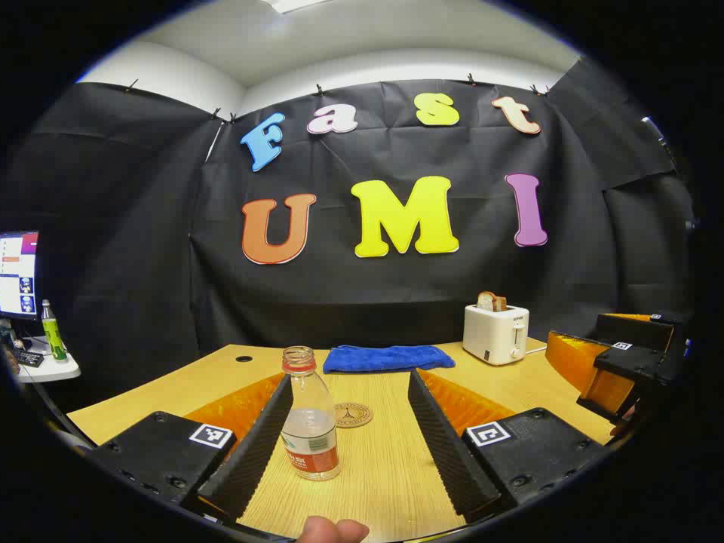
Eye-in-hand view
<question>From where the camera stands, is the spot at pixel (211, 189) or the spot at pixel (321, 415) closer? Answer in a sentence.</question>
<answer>The nearer one is the spot at pixel (321, 415).</answer>
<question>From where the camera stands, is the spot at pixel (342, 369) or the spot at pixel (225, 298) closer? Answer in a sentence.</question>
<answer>The nearer one is the spot at pixel (342, 369).</answer>
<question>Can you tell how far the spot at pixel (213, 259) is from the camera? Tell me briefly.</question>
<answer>Approximately 0.755 metres.</answer>
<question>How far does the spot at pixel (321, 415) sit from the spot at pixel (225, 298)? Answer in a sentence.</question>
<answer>The distance is about 0.727 metres.</answer>
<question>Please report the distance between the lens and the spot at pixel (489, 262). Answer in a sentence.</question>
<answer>The camera is 0.689 metres from the spot at pixel (489, 262).</answer>
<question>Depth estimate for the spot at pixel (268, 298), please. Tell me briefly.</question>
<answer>Around 0.722 metres.</answer>
